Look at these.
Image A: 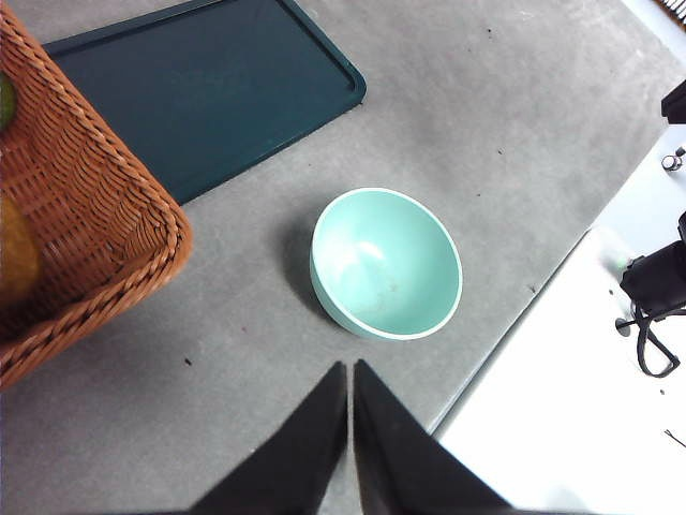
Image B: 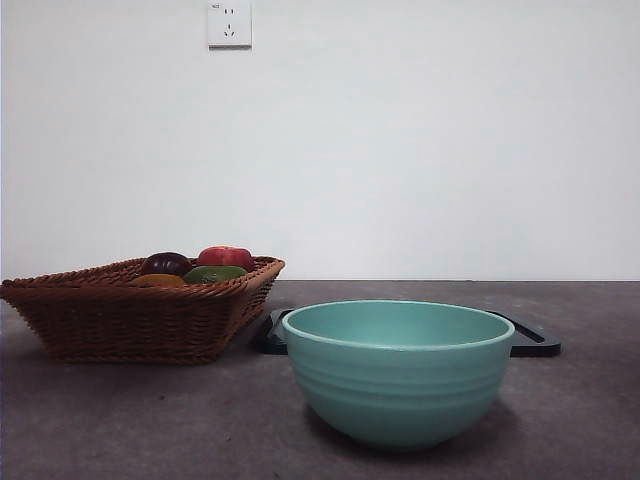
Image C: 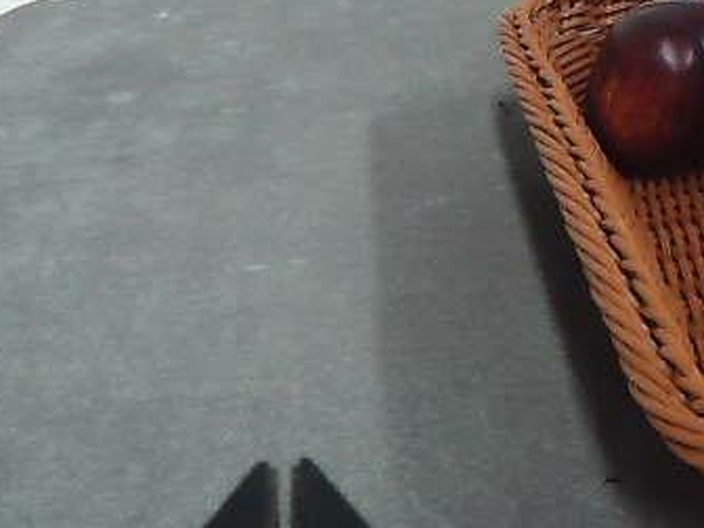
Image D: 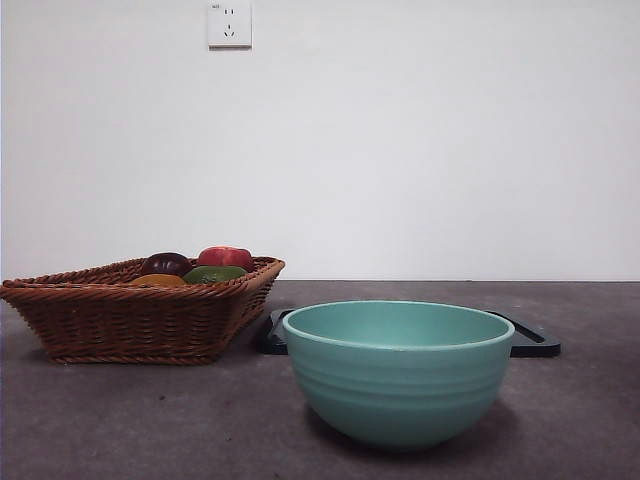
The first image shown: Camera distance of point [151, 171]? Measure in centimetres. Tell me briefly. The camera is 36.9 centimetres from point [151, 171].
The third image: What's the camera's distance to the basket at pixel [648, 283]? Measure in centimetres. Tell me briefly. Close to 24.9 centimetres.
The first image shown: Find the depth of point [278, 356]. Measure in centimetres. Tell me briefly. 35.0 centimetres from the camera.
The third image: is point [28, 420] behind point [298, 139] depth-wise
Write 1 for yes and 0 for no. 0
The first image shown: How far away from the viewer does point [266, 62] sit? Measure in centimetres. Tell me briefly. About 46.0 centimetres.
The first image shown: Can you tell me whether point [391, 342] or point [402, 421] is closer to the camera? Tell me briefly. The closer one is point [402, 421].
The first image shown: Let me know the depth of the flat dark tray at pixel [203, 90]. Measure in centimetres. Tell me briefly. Roughly 41.8 centimetres from the viewpoint.
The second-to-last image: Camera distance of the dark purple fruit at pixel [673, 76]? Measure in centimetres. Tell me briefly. About 34.9 centimetres from the camera.
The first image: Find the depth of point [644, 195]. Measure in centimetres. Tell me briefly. Its depth is about 60.8 centimetres.
